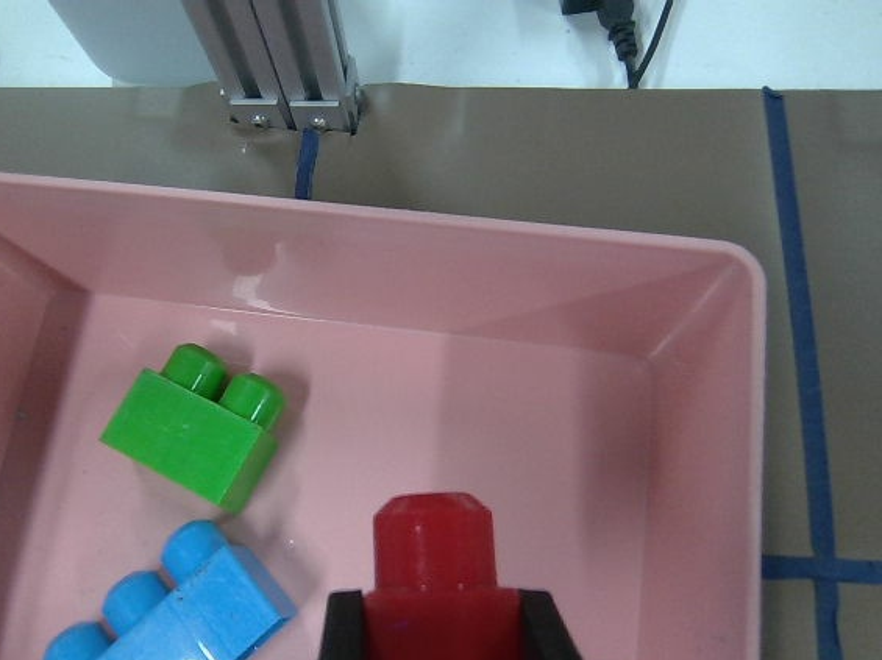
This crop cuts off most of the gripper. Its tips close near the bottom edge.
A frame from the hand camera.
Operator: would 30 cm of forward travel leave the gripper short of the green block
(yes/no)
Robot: No
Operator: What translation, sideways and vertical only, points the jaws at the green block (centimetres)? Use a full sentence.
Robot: For a straight-on approach to the green block, shift the end effector 8.8 cm to the left and 1.3 cm up.
